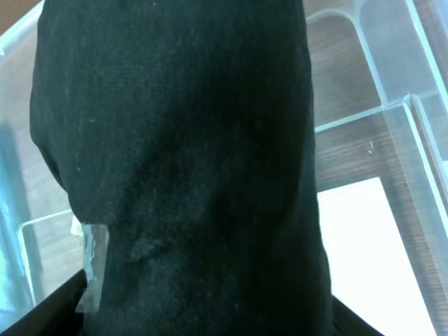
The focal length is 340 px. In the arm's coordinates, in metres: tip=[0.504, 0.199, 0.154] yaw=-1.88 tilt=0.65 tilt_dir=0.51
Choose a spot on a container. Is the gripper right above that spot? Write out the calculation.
Container: at (424, 202)
Where the gripper would land: (197, 277)
Offset right in the picture ≈ 0.067 m
Offset up in the picture ≈ 0.006 m
Picture right, in the arm's axes = (cos(yaw), sin(yaw)) = (cos(-1.88), sin(-1.88)) = (-0.304, -0.953)
Picture up, in the arm's axes = (-sin(yaw), cos(yaw)) = (0.953, -0.304)
Move = offset right × picture right + offset up × picture up = 0.067 × (-0.304, -0.953) + 0.006 × (0.953, -0.304) = (-0.015, -0.066) m
Target = tip + move = (0.504, 0.199) + (-0.015, -0.066) = (0.489, 0.133) m
Length of the move = √((-0.015)² + (-0.066)²) = 0.068 m
Lined up (within 0.02 m)? 0.068 ≥ 0.02, so no
